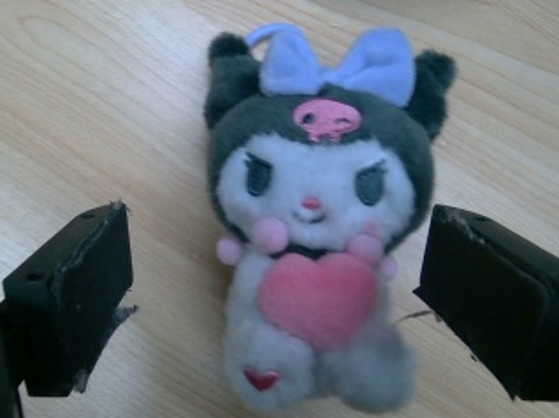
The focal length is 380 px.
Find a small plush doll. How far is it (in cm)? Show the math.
Position in the image: (326, 130)
Endpoints: (314, 396), (330, 66)
Size in the image = sqrt((330 - 314)^2 + (396 - 66)^2) = 330 px
Actual size ≈ 9.6 cm
Depth = focal length * actual size / size in the image = 380 * 9.6 / 330 = 11.1 cm
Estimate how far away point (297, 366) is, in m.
0.094
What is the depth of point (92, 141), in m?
0.149
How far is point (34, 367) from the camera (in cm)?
6.7
